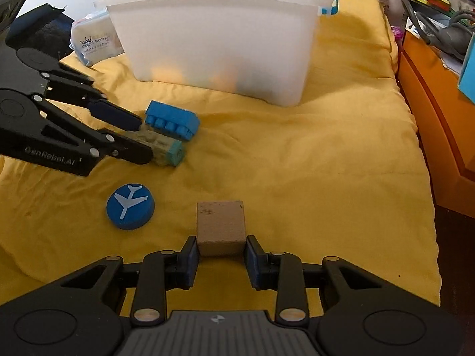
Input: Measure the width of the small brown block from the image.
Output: The small brown block is approximately 2.6 centimeters in width.
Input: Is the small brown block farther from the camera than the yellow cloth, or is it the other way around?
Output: Given the small brown block and the yellow cloth, the farther one from the lens is the yellow cloth.
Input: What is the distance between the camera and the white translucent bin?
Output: The white translucent bin sits 21.3 centimeters from the camera.
